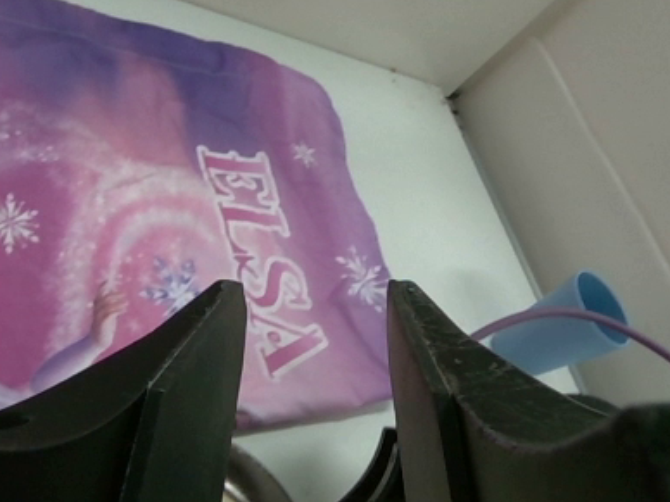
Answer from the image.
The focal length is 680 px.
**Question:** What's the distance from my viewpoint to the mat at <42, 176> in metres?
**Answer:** 0.493 meters

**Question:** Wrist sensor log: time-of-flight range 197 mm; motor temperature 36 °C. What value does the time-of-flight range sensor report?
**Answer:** 197 mm

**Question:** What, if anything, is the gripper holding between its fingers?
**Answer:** The gripper is not holding anything between its fingers.

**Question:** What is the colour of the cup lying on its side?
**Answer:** Light blue

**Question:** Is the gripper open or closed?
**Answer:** Open

